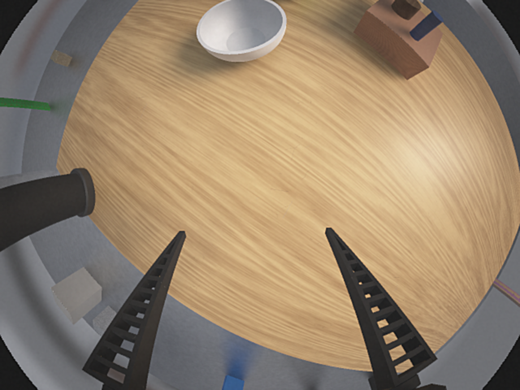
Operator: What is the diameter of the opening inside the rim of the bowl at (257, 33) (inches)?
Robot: 3.5
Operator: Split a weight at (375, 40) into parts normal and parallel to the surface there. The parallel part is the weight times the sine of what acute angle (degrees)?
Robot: 90
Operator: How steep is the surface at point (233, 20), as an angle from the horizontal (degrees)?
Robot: 49
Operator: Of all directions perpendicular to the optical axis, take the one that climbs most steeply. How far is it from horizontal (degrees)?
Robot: 11
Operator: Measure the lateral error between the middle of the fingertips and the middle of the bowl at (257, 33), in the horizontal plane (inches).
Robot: 7.9
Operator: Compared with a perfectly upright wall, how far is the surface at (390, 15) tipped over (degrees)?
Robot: 90
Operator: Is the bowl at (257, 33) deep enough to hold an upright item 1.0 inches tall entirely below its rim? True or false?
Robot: true
